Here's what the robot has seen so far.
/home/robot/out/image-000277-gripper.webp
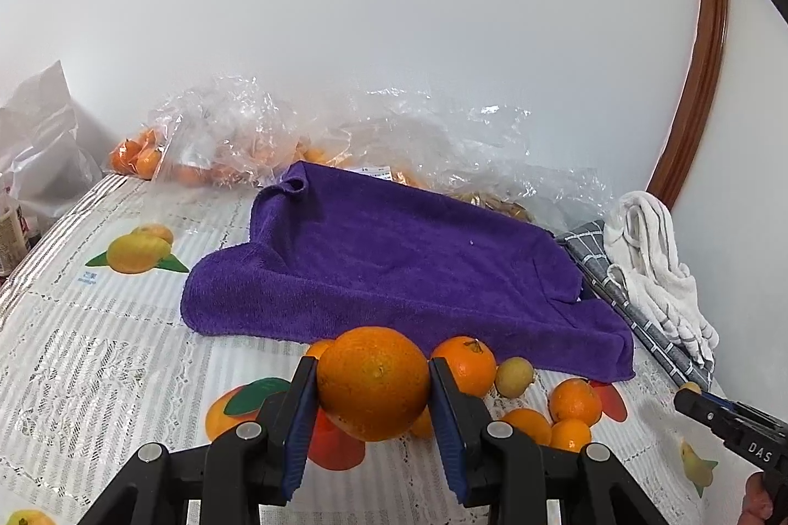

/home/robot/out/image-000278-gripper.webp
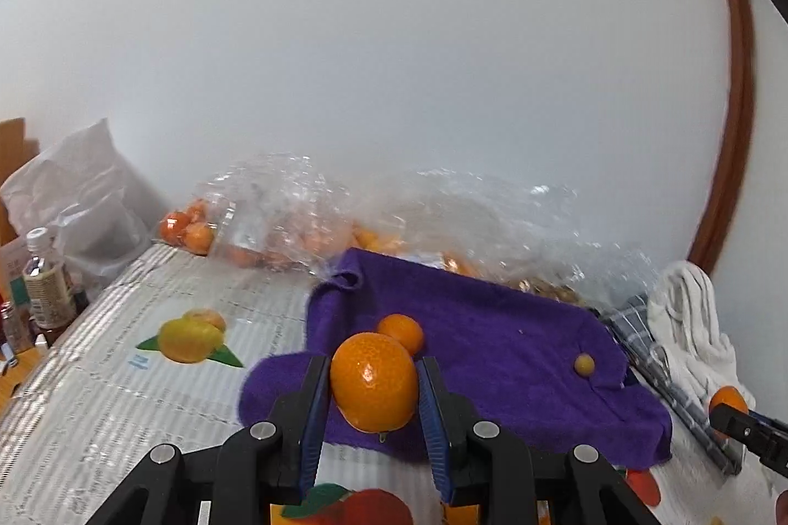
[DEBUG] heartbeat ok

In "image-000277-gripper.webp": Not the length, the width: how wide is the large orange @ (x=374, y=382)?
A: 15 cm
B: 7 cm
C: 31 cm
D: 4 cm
D
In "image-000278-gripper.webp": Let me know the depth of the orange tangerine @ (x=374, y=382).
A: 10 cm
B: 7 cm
A
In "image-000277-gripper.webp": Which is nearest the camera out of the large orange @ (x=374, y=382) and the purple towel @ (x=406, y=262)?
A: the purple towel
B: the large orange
B
